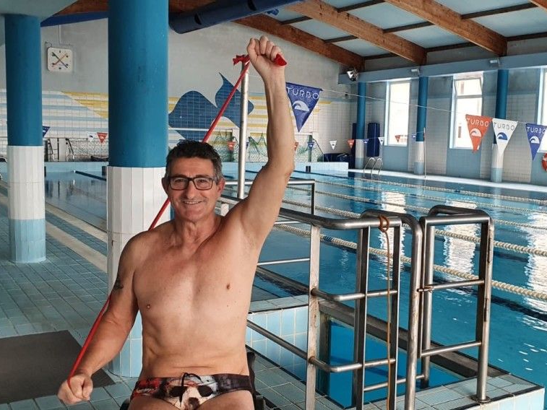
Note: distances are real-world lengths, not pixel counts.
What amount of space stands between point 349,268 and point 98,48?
17273 millimetres

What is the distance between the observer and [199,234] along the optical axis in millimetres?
2160

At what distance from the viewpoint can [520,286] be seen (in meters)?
6.70

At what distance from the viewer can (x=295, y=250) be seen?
27.5ft

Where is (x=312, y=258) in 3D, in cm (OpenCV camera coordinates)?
(18, 24, 285)

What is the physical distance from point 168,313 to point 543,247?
26.0ft

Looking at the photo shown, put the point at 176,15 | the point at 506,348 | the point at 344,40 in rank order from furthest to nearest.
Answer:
1. the point at 344,40
2. the point at 176,15
3. the point at 506,348

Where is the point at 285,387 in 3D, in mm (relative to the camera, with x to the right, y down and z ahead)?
(65, 1006, 3501)

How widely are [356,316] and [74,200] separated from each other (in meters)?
11.0

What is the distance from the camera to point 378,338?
454 centimetres

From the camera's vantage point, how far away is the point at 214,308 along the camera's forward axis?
208cm

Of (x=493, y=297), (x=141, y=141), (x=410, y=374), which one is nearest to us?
(x=410, y=374)

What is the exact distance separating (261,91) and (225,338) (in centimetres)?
2308

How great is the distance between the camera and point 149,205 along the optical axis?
3.78 metres

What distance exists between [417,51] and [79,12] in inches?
479

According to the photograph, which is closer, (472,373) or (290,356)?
(472,373)

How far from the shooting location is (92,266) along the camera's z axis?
6757mm

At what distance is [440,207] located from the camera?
131 inches

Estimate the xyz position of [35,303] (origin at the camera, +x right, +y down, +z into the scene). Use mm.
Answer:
(-1915, 797, 5354)

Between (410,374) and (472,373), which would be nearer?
(410,374)

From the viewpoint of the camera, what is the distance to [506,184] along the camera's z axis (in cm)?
1949

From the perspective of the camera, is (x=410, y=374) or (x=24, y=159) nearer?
(x=410, y=374)

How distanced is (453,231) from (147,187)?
7236 mm
